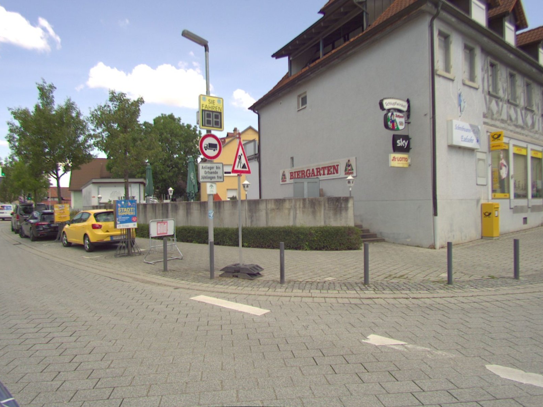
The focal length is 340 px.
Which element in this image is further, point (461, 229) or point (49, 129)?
point (49, 129)

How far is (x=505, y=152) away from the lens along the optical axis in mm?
14597

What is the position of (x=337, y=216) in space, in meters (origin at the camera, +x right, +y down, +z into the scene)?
(2.21, 0.42, 11.58)

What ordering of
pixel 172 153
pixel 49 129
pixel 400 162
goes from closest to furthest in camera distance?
pixel 400 162 → pixel 49 129 → pixel 172 153

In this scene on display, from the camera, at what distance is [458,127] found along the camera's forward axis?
1155 cm

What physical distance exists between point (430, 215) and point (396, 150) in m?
2.47

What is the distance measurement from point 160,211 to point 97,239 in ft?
17.9

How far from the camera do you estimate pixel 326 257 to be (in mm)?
9415

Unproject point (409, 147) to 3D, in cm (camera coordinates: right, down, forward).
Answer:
(453, -179, 1149)

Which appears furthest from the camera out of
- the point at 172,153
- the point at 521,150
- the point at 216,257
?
the point at 172,153

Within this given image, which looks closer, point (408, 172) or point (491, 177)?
point (408, 172)

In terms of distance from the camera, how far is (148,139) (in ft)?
32.6

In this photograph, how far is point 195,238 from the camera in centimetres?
1330

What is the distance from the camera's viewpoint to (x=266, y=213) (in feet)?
40.4

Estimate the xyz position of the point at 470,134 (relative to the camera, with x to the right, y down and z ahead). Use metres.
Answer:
(6.77, -2.30, 12.07)

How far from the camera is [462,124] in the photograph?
11.7 metres

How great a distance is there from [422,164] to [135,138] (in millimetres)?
8909

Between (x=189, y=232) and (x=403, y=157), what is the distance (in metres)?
8.35

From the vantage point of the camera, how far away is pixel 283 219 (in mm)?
11872

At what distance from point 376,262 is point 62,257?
9.52m

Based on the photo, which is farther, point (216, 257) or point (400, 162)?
point (400, 162)

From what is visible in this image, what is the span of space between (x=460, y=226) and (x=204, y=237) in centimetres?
902

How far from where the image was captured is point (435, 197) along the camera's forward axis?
429 inches
